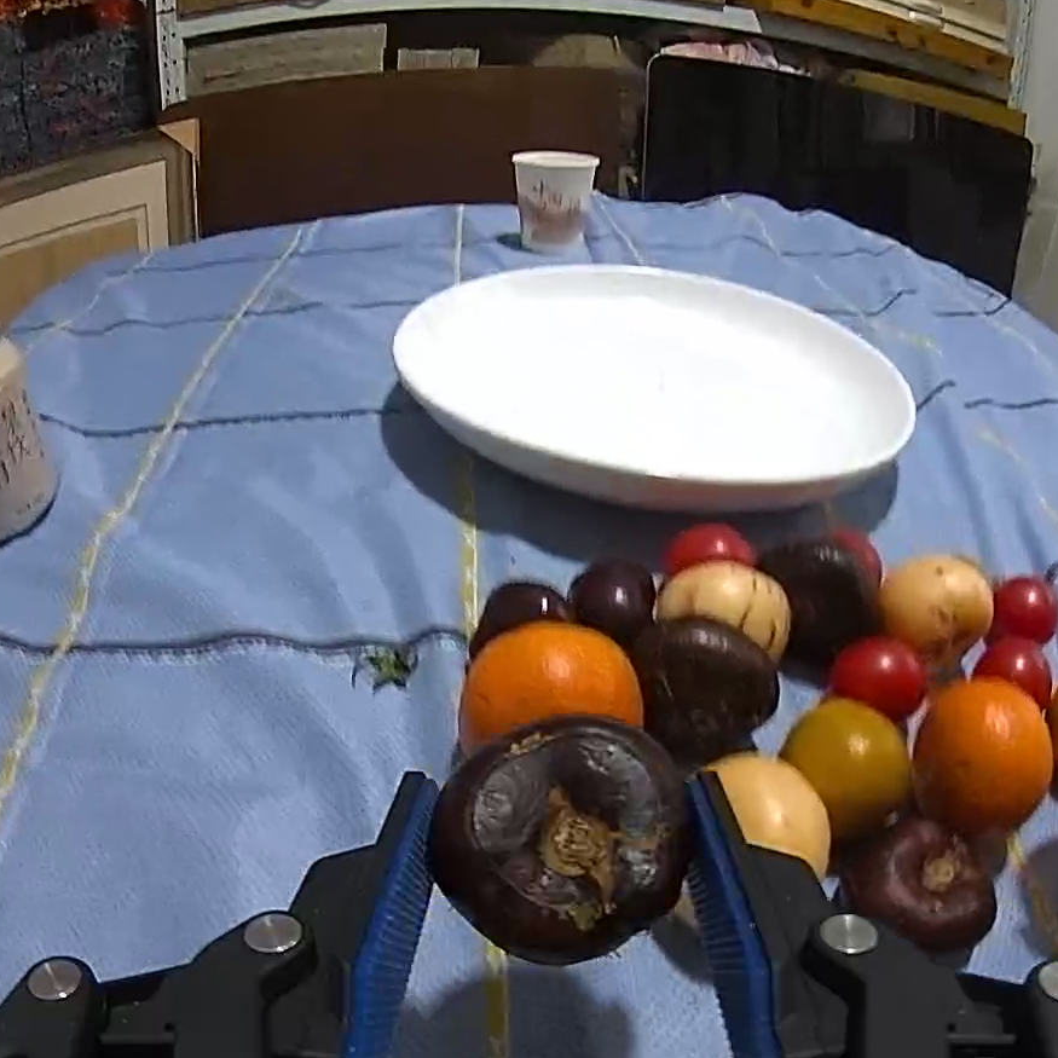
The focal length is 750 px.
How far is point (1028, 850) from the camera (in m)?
0.183
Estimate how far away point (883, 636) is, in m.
0.226
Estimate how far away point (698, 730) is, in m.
0.195
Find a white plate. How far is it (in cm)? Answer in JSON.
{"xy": [612, 383], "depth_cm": 37.1}
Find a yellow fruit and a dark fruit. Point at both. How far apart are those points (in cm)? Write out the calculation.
Yellow fruit: at (847, 750), depth ~ 17.5 cm
Dark fruit: at (558, 842), depth ~ 10.3 cm
Gap in the image plane ~ 7.3 cm
Depth gap = 17.5 - 10.3 = 7.2 cm
Total distance = sqrt(gap in the image plane**2 + depth gap**2) = sqrt(7.3**2 + 7.2**2) = 10.3 cm
